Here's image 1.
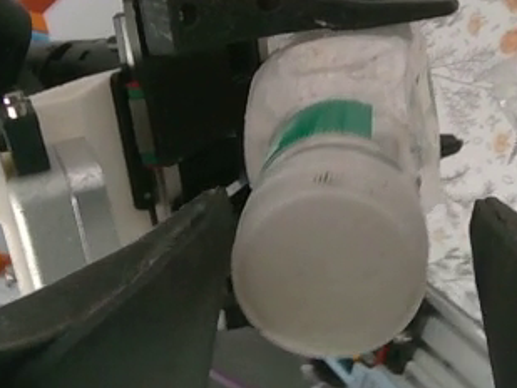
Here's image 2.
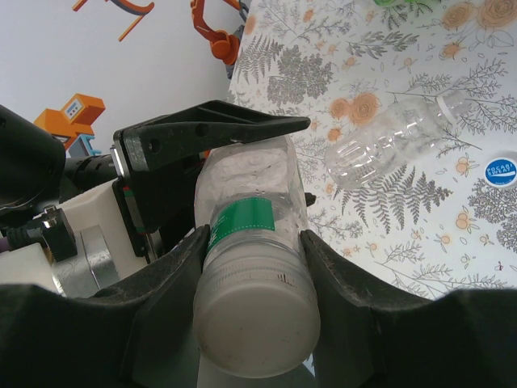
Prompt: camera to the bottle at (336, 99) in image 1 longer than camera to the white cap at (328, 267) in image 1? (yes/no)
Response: Yes.

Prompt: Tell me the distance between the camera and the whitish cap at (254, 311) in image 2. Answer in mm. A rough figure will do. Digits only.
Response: 95

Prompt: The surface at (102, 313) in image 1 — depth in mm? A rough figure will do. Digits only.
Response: 84

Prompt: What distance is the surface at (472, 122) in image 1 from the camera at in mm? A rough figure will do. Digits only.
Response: 518

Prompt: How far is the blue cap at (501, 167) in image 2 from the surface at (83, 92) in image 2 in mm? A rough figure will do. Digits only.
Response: 674

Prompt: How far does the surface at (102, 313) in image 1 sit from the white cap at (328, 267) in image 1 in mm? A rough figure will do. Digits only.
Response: 55

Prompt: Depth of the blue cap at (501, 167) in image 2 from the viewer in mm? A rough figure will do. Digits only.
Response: 299

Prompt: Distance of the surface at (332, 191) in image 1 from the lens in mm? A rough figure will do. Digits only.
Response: 124

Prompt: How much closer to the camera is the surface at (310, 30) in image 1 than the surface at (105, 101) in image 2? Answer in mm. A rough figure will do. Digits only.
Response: 405

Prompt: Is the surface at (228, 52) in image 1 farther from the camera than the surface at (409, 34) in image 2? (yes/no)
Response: No.

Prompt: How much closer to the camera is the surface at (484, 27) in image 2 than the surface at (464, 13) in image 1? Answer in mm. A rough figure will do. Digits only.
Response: 203

